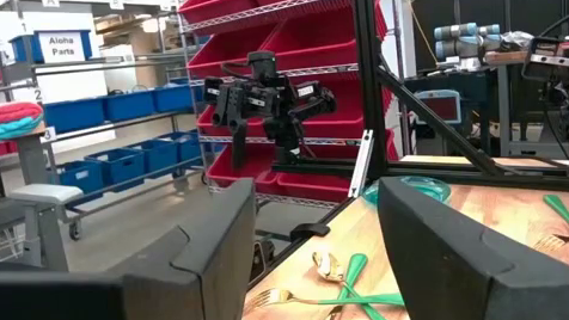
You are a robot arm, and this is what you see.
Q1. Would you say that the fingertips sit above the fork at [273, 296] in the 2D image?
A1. Yes

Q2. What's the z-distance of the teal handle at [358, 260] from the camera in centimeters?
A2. 50.0 centimetres

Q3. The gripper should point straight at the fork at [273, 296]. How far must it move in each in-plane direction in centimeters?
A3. 2.1 centimetres left; 28.6 centimetres down

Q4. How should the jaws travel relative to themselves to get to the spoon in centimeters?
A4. 4.9 centimetres right; 28.1 centimetres down; 29.6 centimetres forward

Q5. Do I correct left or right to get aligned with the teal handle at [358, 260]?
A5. Right

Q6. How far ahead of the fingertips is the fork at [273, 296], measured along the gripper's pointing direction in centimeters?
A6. 25.1 centimetres

